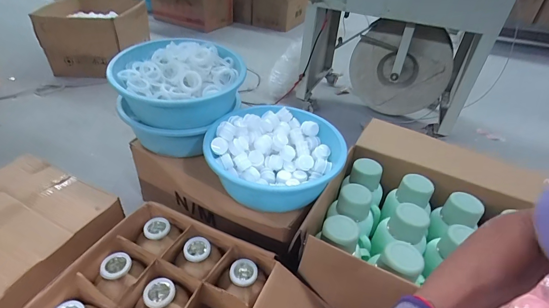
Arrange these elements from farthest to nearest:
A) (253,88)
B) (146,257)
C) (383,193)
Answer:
(253,88)
(383,193)
(146,257)

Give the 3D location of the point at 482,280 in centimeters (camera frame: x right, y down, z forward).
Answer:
(19.0, 11.7, 28.1)

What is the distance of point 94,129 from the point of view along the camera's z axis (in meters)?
1.382

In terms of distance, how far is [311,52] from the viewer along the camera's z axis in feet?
5.392

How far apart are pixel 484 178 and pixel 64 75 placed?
2.206m

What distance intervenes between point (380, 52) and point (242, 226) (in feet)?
3.679

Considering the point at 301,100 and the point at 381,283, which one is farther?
the point at 301,100

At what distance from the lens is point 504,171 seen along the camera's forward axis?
43.62 inches

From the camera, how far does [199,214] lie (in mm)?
912

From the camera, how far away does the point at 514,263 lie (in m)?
0.286

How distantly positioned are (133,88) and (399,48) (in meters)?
1.172

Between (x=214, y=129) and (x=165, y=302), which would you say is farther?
(x=214, y=129)

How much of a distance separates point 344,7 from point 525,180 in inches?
38.11

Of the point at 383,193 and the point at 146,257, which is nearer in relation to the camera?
the point at 146,257

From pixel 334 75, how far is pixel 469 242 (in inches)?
71.36

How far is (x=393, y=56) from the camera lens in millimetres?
1463

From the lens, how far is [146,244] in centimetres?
71.2

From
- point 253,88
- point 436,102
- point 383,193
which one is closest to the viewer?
point 383,193

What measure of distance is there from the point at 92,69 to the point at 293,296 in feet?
5.970

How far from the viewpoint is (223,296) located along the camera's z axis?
0.613 m

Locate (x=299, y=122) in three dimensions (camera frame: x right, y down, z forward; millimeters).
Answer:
(74, -94, 924)

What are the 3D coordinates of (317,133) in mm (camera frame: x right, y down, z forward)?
(123, -60, 888)

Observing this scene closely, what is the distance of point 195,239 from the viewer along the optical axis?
2.275 ft
